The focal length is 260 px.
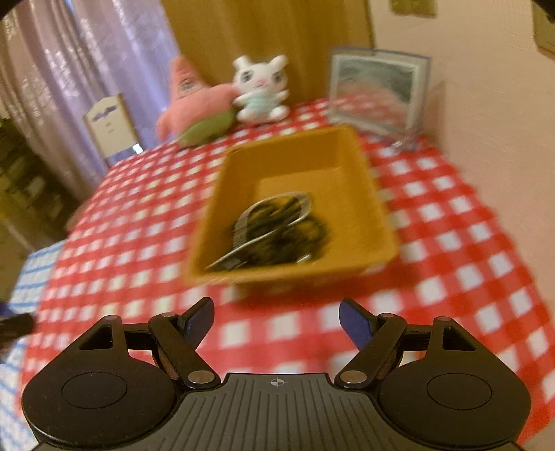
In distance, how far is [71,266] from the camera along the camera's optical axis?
16.67 inches

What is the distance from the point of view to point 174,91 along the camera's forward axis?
533 mm

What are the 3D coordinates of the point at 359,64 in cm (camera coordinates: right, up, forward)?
(15.3, 32.4, 38.1)

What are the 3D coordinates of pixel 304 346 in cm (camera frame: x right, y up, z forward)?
(2.8, -10.5, 24.1)

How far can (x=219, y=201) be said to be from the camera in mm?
338

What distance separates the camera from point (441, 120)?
0.36 metres

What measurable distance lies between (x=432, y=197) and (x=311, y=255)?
0.664 feet

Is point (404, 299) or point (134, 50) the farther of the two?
point (134, 50)

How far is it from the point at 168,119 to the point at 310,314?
1.835 ft

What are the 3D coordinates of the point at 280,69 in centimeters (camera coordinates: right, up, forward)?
(0.8, 41.1, 53.1)

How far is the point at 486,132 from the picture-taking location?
250mm

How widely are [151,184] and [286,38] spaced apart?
492 mm

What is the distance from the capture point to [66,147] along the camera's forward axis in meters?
1.41

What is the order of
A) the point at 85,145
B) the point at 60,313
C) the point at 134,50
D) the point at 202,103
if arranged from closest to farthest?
1. the point at 60,313
2. the point at 202,103
3. the point at 134,50
4. the point at 85,145

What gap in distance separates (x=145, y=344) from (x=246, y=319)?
0.20m

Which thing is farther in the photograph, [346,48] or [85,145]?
[85,145]

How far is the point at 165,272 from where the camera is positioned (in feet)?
1.17

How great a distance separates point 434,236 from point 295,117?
0.45 m

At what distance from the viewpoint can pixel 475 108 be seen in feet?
0.84

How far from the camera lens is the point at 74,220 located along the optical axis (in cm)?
164.2

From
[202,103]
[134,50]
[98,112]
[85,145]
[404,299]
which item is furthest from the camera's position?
[85,145]

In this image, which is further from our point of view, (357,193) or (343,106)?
(343,106)

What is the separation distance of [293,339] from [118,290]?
0.941 feet
